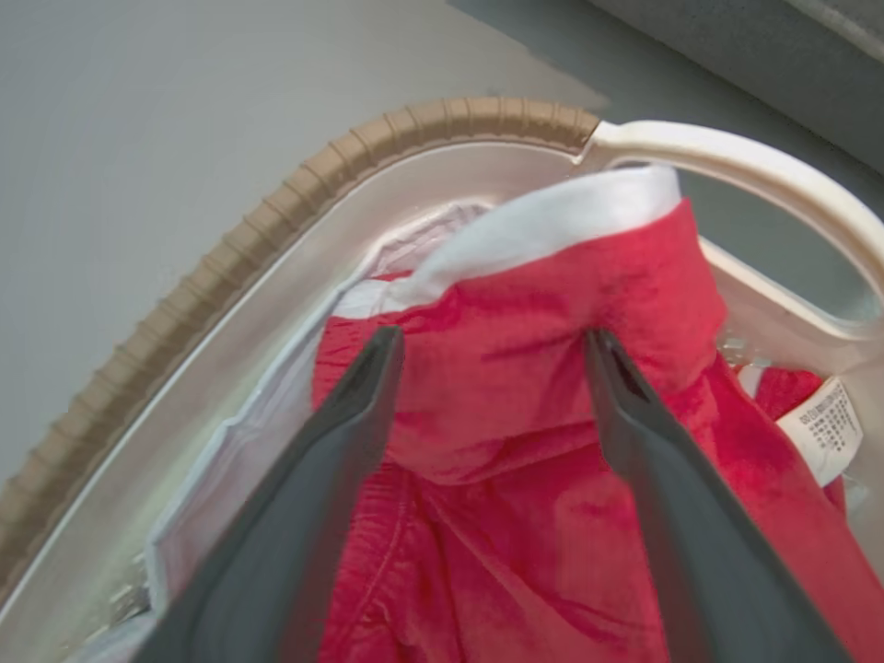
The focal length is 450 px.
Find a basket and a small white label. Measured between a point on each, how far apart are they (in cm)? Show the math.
Basket: pixel (40, 574), depth ≈ 9.5 cm
Small white label: pixel (822, 426), depth ≈ 15.1 cm
Gap across the image ≈ 22.0 cm
Depth gap = 15.1 − 9.5 = 5.6 cm
Total distance = √(gap across the image² + depth gap²) = √(22.0² + 5.6²) = 22.7 cm
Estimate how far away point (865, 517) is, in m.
0.152
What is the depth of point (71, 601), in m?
0.105
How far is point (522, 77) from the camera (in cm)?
31.7
